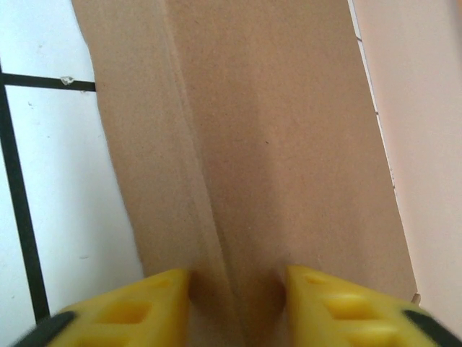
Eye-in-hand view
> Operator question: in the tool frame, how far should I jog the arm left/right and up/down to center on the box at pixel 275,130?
right 0.6 in and up 1.5 in
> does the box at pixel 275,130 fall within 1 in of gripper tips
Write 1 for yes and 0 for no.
0
